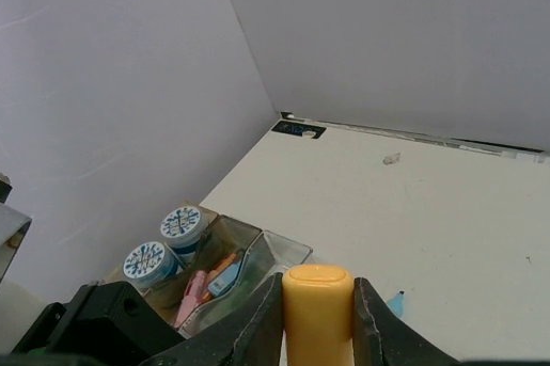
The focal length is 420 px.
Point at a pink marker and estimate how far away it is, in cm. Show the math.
Location: (194, 289)
Edge pixels: (183, 322), (201, 271)
Size in the image = sqrt((201 - 183)^2 + (322 - 271)^2) = 54 px
Physical size: about 7.0 cm
Depth = focal length * physical size / size in the image = 420 * 7.0 / 54 = 54.4 cm
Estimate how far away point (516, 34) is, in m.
0.520
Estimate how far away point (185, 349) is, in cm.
8.4
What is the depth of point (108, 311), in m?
0.146
